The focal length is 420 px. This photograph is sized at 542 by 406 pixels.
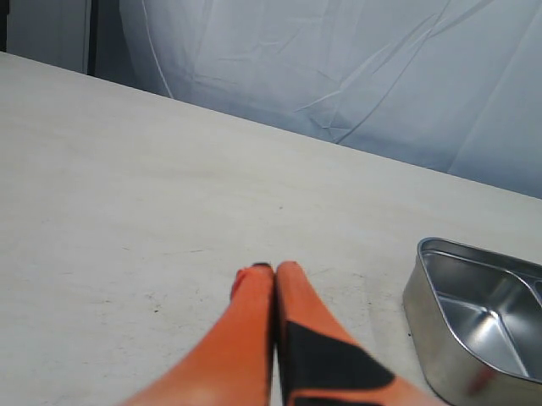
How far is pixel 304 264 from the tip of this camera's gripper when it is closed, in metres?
0.30

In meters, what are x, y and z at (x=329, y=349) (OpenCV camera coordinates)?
(0.011, 0.029, 0.074)

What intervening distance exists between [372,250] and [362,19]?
0.39 m

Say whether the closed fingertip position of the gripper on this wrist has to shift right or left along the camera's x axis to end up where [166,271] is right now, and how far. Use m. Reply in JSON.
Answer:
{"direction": "left", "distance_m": 0.091}

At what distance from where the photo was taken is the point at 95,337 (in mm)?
291

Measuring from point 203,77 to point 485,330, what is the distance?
0.56 m

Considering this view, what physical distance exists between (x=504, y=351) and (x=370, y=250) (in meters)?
0.15

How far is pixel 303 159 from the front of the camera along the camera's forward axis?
24.57 inches

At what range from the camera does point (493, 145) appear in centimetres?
76.4

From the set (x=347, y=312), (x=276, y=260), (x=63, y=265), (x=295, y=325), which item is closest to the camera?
(x=295, y=325)

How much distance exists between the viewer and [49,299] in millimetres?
306

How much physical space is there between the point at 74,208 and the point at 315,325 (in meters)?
0.37

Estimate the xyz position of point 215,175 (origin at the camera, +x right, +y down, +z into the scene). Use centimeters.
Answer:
(-6.8, -1.0, 51.4)

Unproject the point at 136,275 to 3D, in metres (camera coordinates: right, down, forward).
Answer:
(-0.110, 0.076, 0.347)

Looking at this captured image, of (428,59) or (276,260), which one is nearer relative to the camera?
(276,260)

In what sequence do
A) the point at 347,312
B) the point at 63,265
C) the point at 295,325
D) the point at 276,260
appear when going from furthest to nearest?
the point at 276,260, the point at 347,312, the point at 63,265, the point at 295,325

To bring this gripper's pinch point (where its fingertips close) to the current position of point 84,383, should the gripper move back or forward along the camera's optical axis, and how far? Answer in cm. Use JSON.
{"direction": "forward", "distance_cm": 14.3}

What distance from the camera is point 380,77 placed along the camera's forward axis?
71.4cm

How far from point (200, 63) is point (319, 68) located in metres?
0.20

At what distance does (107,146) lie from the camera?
0.50 metres

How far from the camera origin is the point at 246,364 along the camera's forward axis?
0.07m

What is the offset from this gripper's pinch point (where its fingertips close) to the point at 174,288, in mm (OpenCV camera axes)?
(-80, 54, 226)

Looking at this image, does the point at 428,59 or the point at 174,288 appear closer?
the point at 174,288

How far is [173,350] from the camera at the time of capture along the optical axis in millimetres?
298

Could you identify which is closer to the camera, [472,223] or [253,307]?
[253,307]

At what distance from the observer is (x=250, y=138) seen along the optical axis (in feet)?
2.08

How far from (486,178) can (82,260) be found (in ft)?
2.39
